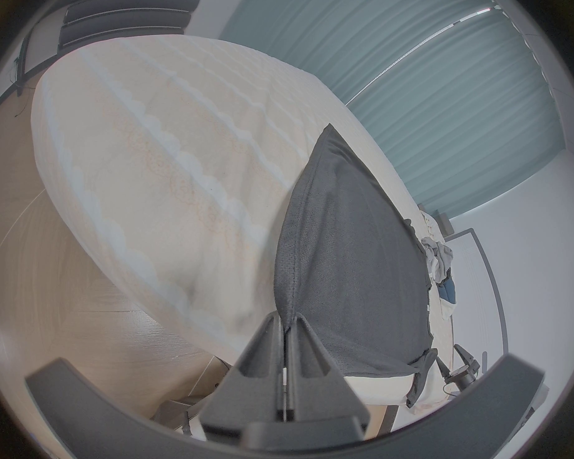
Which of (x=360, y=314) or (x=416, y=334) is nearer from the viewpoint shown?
(x=360, y=314)

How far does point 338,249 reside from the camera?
17.2 cm

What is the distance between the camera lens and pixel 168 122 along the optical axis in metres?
0.10

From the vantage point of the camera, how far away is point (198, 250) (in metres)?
0.10

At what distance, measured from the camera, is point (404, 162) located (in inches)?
52.64

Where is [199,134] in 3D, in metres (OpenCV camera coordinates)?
(-0.079, -0.087, 0.122)

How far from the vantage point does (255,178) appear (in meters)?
0.15

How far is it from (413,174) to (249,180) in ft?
6.19

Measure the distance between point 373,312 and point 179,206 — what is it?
0.23 metres

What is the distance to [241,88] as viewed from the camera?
20.0 centimetres

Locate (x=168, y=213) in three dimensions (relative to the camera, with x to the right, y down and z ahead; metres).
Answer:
(-0.077, -0.011, 0.089)

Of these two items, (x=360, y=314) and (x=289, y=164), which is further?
(x=289, y=164)

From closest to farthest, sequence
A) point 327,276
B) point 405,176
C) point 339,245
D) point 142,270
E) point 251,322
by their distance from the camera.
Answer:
point 142,270, point 251,322, point 327,276, point 339,245, point 405,176

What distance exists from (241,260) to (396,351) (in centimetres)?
26.9

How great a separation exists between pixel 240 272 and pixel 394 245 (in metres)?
0.32

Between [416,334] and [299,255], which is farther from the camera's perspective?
[416,334]

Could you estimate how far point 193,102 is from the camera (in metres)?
0.13

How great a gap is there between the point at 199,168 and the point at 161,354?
1.654 feet

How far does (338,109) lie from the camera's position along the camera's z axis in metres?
0.62

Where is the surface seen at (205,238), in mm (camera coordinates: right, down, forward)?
(-54, 6, 100)

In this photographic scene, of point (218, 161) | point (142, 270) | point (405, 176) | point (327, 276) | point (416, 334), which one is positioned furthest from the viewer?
point (405, 176)

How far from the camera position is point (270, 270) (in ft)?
0.40

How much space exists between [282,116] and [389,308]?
348mm
